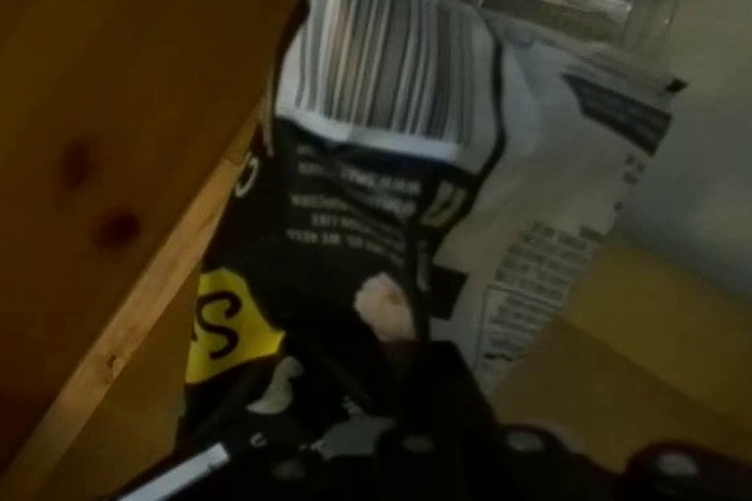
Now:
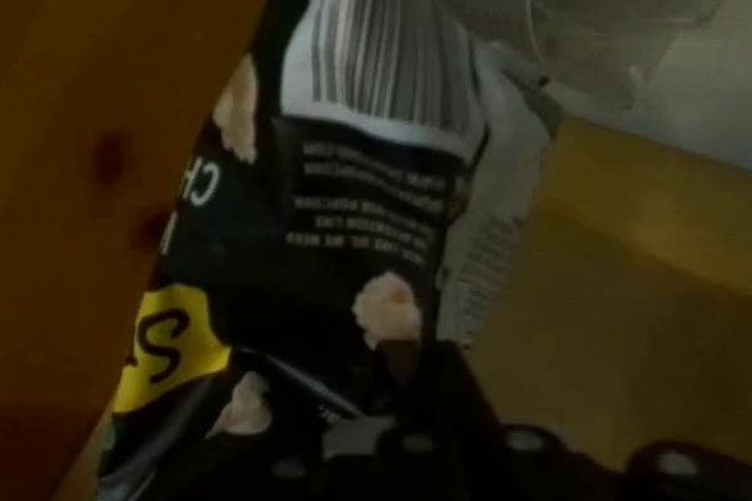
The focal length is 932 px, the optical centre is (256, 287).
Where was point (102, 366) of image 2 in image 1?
[59, 354]
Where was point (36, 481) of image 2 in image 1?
out of view
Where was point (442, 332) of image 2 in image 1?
on the gripper
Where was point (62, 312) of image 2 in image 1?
[26, 302]
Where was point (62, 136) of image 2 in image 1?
[34, 142]
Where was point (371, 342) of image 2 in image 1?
moved
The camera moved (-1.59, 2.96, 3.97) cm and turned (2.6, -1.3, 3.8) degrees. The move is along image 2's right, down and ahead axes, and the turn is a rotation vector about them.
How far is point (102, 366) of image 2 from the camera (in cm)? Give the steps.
In image 1: (59, 354)
Lens distortion: small
With the camera's turn undone = (59, 354) rotated by (-2.6, 1.3, -3.8) degrees = (86, 408)
Shift in y = 408 − 366 = 42 px
Pixels from centre = 408 − 287 = 121 px
Depth = (focal length × move down − pixels from centre × move ahead) ÷ shift = (932 × 2.96 − 121 × 3.97) ÷ 42 = (2758.72 − 480.37) ÷ 42 = 2278.35 ÷ 42 = 54.2 cm
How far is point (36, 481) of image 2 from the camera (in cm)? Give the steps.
In image 1: out of view, so can't triangulate
Depth by eye ≈ 55.7 cm
